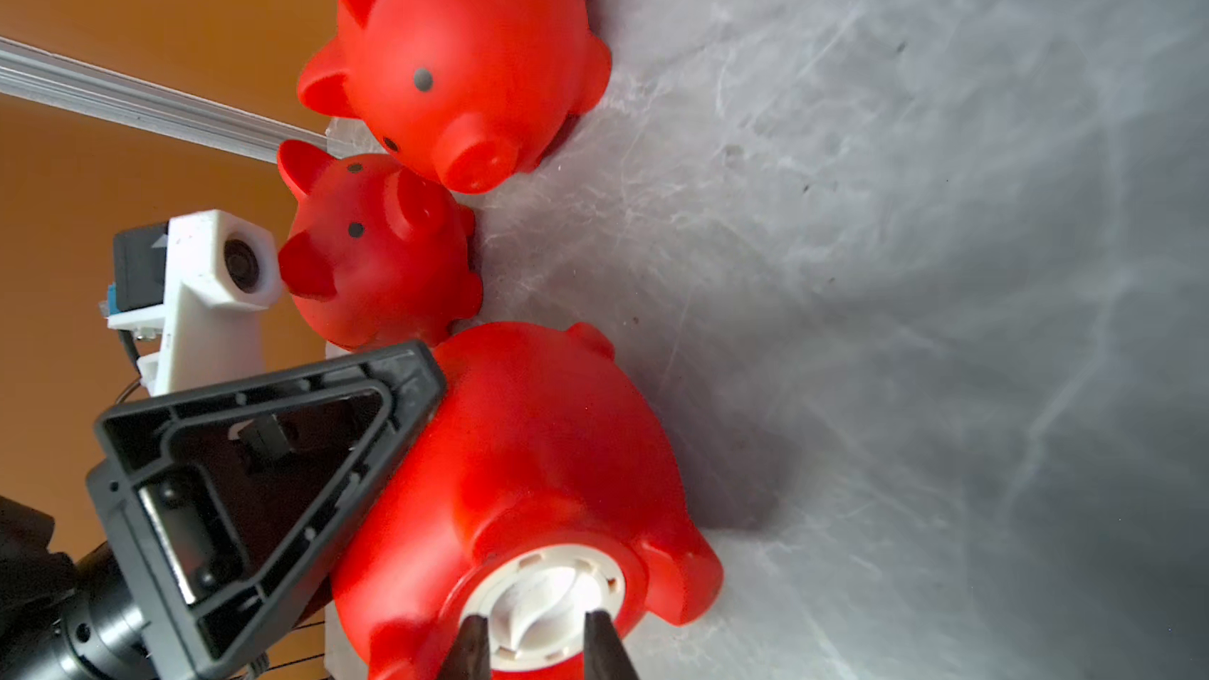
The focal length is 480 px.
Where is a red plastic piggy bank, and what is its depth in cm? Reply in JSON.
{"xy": [463, 58], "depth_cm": 16.7}
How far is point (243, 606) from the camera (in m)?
0.115
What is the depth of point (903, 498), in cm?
11.5
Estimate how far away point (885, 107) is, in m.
0.122
